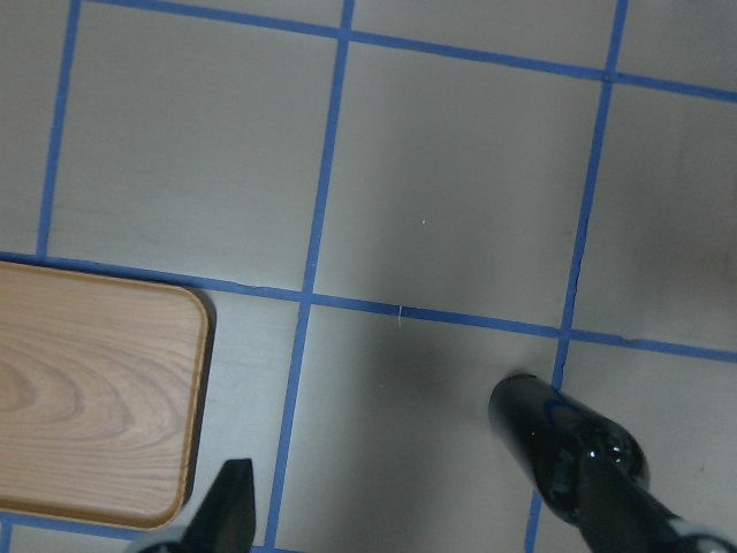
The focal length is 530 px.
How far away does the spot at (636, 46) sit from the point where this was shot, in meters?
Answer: About 0.490 m.
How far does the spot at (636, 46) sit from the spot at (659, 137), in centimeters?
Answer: About 8.6 cm.
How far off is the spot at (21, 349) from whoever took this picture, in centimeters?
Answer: About 48.1 cm.
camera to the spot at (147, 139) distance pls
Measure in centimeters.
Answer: About 48.1 cm.
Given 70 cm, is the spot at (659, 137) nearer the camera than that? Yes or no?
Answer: Yes.
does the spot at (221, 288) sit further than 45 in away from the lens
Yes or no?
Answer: No.
